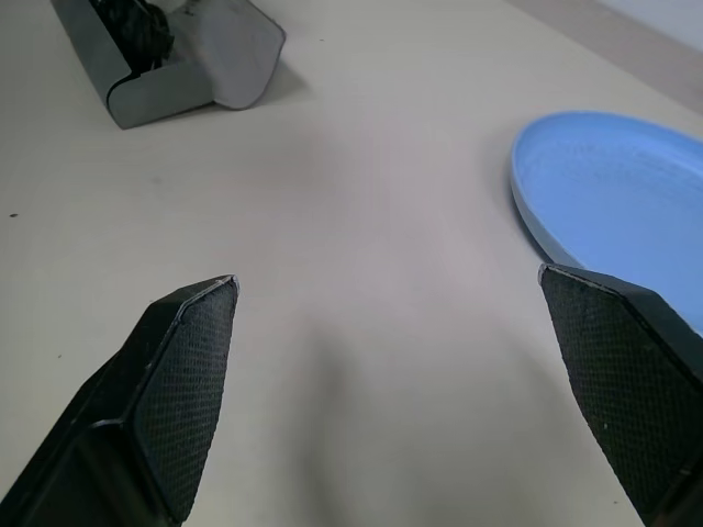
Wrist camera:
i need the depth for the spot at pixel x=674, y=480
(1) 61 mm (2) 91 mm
1
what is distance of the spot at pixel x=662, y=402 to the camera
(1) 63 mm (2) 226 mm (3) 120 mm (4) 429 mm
1
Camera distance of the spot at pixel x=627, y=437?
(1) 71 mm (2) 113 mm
1
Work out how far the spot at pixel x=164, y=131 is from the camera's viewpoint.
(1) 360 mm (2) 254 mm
2
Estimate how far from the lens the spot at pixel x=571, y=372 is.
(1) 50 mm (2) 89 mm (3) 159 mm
2
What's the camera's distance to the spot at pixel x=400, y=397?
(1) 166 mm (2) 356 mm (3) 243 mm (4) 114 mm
1
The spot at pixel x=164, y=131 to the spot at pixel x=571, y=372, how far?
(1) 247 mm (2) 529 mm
1
